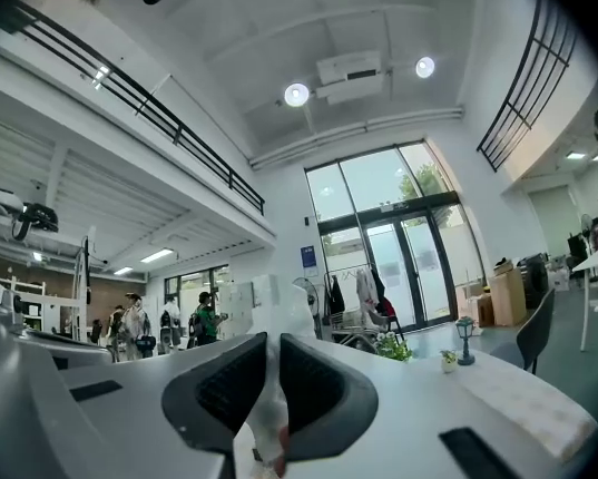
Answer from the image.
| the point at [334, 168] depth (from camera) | 4.39 m |
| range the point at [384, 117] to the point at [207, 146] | 4.07 m |
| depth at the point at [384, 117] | 3.53 m |
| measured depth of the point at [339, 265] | 3.63 m |
